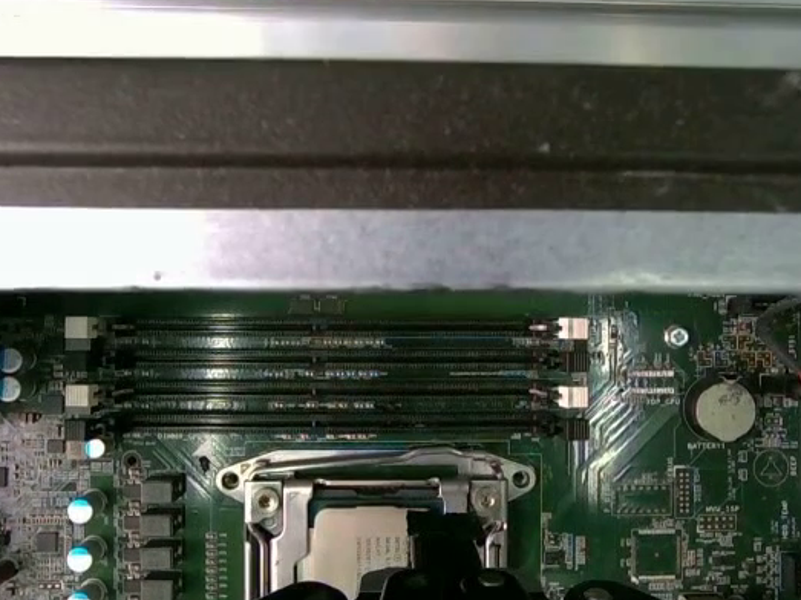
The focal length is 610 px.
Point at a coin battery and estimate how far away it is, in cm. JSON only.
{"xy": [720, 407], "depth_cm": 19.4}
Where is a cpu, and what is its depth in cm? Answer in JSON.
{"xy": [353, 556], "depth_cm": 18.7}
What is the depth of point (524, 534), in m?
0.197
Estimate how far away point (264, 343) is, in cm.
19.5
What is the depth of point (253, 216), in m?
0.049
